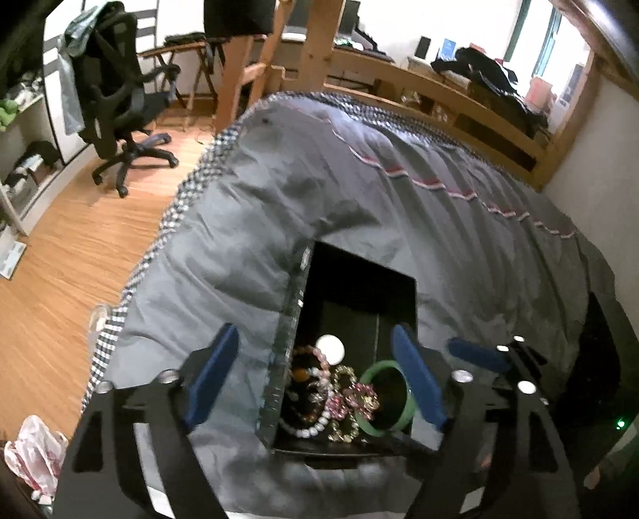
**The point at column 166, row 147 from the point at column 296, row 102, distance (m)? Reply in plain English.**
Going straight from the point at column 166, row 147 to the point at column 296, row 102 covers 1.354 m.

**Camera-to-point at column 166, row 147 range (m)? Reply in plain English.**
From the lens, the point at column 166, row 147 is about 1.233 m away.

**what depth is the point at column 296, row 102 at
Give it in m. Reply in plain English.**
The range from the camera to the point at column 296, row 102 is 0.370 m.

